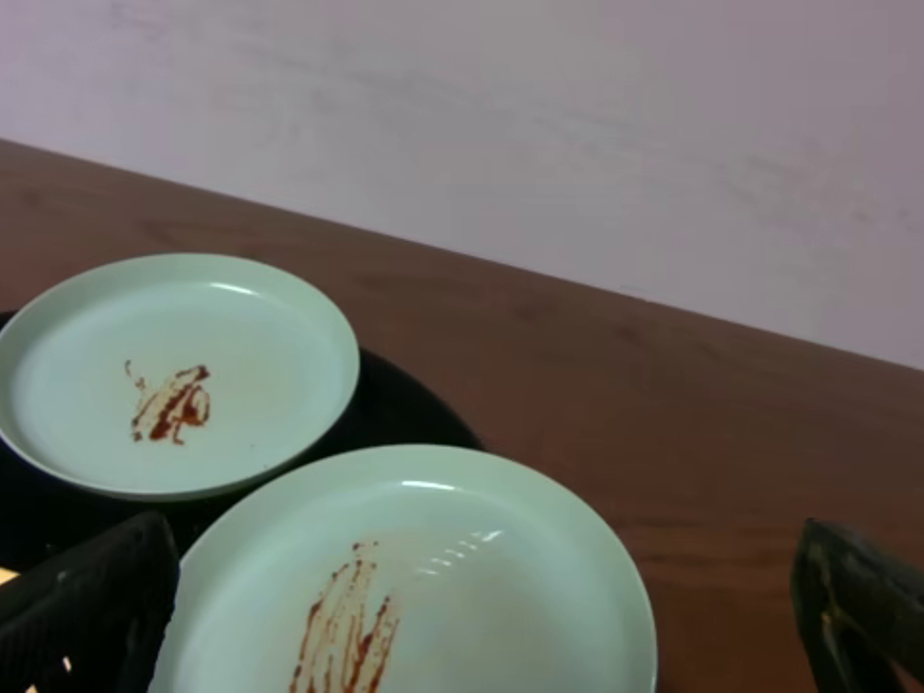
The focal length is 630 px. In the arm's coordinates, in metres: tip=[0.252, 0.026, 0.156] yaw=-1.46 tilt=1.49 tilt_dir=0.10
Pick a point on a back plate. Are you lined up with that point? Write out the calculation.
Back plate: at (170, 376)
Where the gripper would land if it went straight down: below the picture
Gap right in the picture ≈ -0.156 m
Gap up in the picture ≈ 0.233 m
Picture right, in the arm's axes = (cos(yaw), sin(yaw)) = (cos(-1.46), sin(-1.46)) = (0.111, -0.994)
Picture up, in the arm's axes = (-sin(yaw), cos(yaw)) = (0.994, 0.111)
Move = gap right × picture right + gap up × picture up = -0.156 × (0.111, -0.994) + 0.233 × (0.994, 0.111) = (0.214, 0.181) m
Goal = tip + move = (0.252, 0.026) + (0.214, 0.181) = (0.466, 0.207) m
Distance to move = √(0.214² + 0.181²) = 0.280 m
Lined up (within 0.02 m)? 0.280 ≥ 0.02, so no
